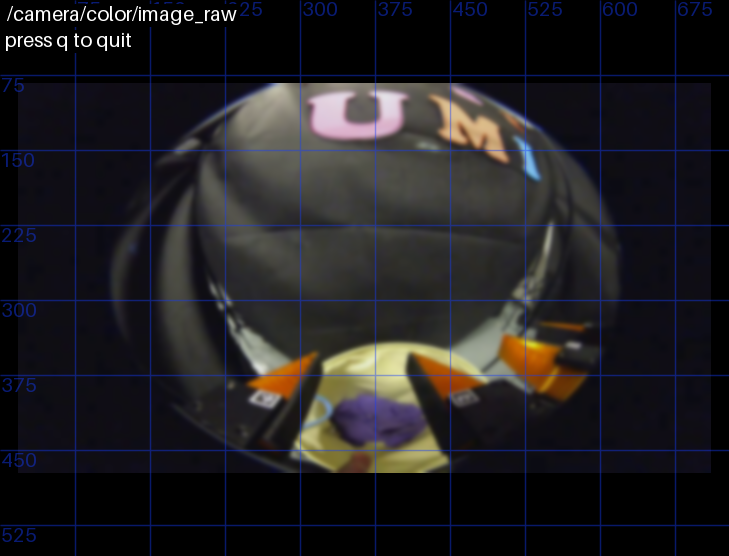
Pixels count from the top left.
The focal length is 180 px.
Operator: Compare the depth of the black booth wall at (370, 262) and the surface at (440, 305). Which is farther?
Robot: The surface at (440, 305)
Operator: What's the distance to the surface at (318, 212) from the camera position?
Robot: 362 millimeters
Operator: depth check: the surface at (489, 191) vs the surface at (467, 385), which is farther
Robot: The surface at (489, 191)
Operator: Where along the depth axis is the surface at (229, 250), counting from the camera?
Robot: 338 millimeters
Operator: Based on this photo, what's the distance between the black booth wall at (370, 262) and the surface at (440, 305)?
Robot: 320 millimeters
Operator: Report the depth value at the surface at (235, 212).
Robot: 303 millimeters
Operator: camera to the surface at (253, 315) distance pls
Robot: 446 millimeters
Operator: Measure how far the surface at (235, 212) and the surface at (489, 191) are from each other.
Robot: 714 millimeters
